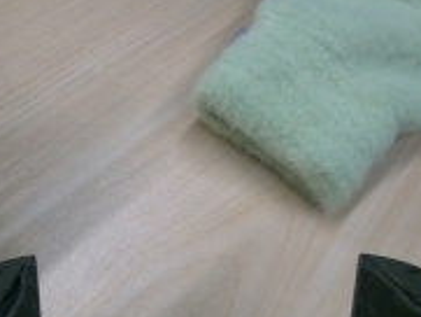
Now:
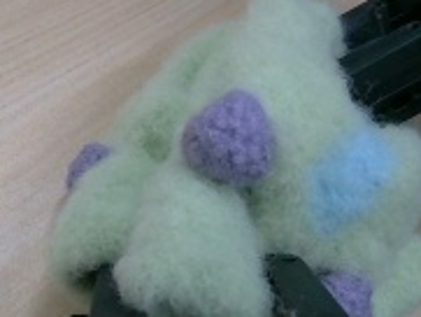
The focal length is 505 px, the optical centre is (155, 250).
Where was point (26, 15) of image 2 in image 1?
out of view
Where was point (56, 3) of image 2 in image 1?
out of view
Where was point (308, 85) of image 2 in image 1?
out of view
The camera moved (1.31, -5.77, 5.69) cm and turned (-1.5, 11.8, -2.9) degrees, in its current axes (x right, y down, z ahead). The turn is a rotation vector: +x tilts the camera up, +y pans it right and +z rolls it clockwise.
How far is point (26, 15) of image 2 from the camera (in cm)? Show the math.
Same point in image 1: out of view, so can't triangulate
Estimated depth: about 14.9 cm
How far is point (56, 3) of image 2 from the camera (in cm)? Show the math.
Same point in image 1: out of view, so can't triangulate
Estimated depth: about 15.7 cm
